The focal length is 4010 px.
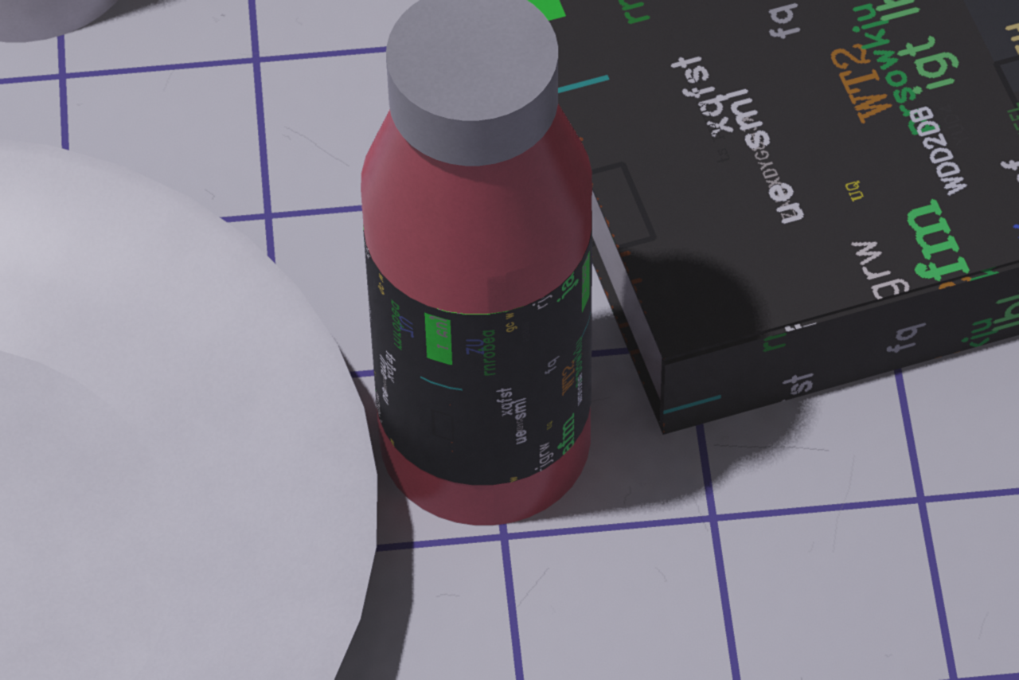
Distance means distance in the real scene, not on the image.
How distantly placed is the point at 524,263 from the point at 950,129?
0.129 metres

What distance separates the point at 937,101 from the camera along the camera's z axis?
0.813 metres

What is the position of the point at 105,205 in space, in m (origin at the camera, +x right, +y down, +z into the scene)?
(-0.082, -0.027, 0.810)

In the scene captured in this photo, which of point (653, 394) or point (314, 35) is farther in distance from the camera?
point (314, 35)

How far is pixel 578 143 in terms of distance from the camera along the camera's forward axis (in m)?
0.725

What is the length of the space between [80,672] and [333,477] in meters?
0.061

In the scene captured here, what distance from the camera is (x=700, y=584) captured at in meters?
0.780

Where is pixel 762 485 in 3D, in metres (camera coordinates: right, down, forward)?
(0.050, 0.029, 0.792)

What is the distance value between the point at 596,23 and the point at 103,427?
13.2 centimetres

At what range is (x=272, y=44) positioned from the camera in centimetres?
85.6

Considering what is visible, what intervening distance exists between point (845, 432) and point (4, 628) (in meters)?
0.170

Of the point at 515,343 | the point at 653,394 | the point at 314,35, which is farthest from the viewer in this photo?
the point at 314,35

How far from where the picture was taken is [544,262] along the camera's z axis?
2.364 ft

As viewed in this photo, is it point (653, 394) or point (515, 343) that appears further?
point (653, 394)

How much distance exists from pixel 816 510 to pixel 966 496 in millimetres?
30

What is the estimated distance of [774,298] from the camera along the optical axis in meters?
0.786

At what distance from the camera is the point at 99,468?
0.792m

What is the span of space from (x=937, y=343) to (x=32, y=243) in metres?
0.184

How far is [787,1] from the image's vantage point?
0.828 meters

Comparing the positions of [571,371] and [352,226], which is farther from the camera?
[352,226]

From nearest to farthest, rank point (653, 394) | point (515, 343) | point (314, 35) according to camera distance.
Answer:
point (515, 343) → point (653, 394) → point (314, 35)

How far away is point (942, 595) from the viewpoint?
2.551 ft

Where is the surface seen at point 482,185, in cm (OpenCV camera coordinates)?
(-0.5, -2.7, 70.5)
